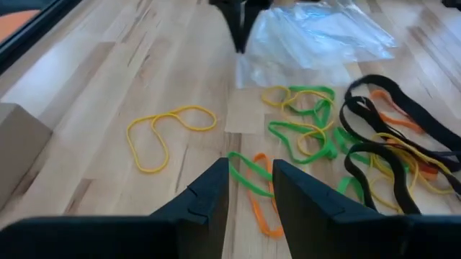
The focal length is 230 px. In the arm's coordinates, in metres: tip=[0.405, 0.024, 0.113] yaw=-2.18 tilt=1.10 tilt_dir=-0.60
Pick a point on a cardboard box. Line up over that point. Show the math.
Cardboard box: pixel (24, 133)
Spot straight below the gripper: (247, 244)
Error right in the picture ≈ -0.209 m
Error up in the picture ≈ 0.087 m
Picture right, in the arm's axes = (cos(yaw), sin(yaw)) = (cos(-2.18), sin(-2.18)) = (-0.572, -0.820)
Picture up, in the arm's axes = (-sin(yaw), cos(yaw)) = (0.820, -0.572)
Move = error right * picture right + error up * picture up = -0.209 * (-0.572, -0.820) + 0.087 * (0.820, -0.572) = (0.191, 0.122) m
Target = tip + move = (0.405, 0.024) + (0.191, 0.122) = (0.596, 0.146) m
Length of the move = sqrt(0.191^2 + 0.122^2) = 0.227 m
Lined up already (within 0.02 m)? 0.227 >= 0.02, so no
